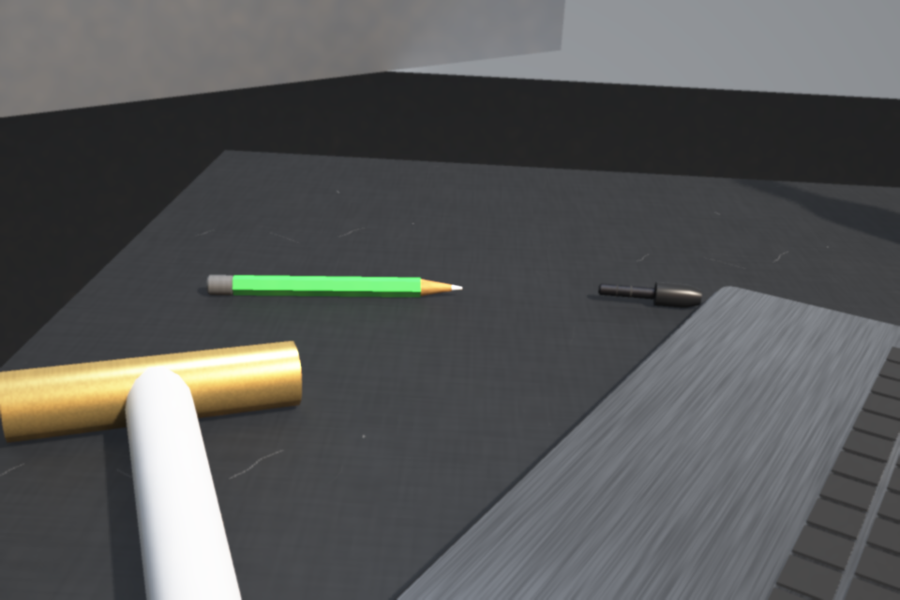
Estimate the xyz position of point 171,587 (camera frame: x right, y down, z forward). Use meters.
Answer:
(-0.075, 0.077, 0.260)

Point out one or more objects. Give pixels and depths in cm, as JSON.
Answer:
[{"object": "hammer", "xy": [161, 442], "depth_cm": 32.3}, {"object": "pencil", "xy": [323, 286], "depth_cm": 50.5}]

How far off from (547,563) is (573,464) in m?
0.06

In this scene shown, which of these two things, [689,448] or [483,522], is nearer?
[483,522]

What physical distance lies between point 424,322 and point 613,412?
0.435ft

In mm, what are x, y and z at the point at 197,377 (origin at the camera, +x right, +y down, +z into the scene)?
(-98, 30, 375)

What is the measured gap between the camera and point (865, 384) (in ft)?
1.37

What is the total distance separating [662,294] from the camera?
51.2 centimetres

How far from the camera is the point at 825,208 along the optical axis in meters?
0.71

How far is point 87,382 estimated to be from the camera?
363 mm

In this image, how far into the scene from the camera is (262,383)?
0.38 m

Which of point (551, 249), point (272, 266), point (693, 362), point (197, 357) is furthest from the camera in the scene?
point (551, 249)

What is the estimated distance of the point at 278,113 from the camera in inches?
155.73

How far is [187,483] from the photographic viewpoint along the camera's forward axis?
0.30 meters

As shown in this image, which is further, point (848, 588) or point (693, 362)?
point (693, 362)

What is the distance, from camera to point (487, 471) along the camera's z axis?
0.36 m

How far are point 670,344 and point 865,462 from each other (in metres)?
0.11

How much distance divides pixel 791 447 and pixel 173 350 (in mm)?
269
